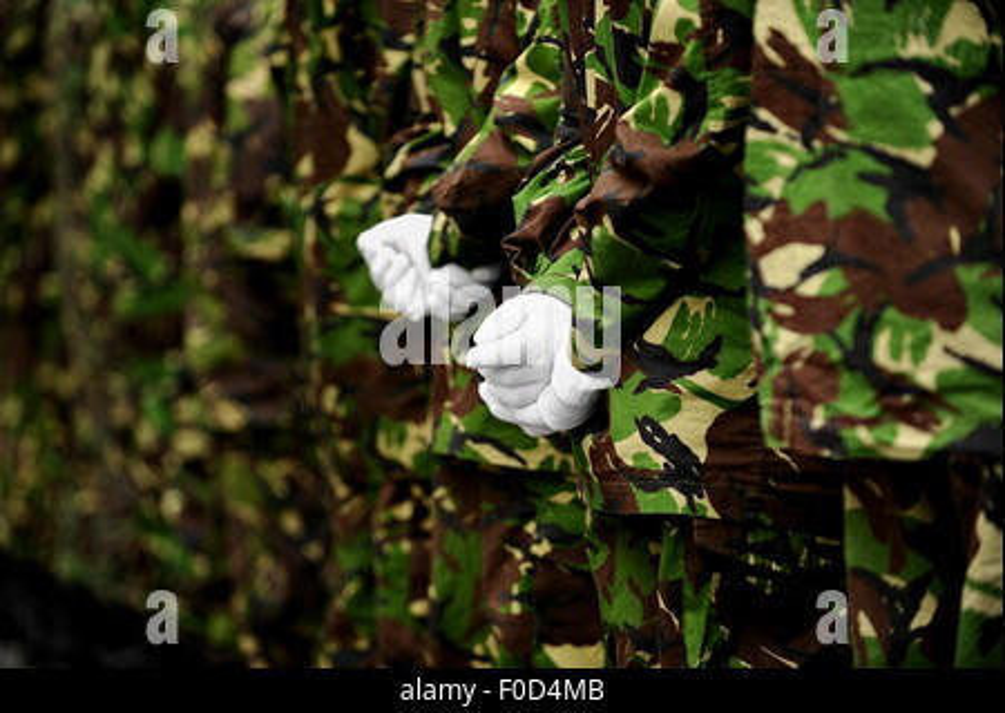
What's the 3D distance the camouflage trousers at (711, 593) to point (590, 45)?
The distance is about 0.4 metres.

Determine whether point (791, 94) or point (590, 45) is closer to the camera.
The closer one is point (791, 94).

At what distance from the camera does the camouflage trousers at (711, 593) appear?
Somewhere near 1.7 metres.

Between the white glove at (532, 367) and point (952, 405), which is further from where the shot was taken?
My answer is the white glove at (532, 367).

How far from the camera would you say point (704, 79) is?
It's 1.5 metres away.

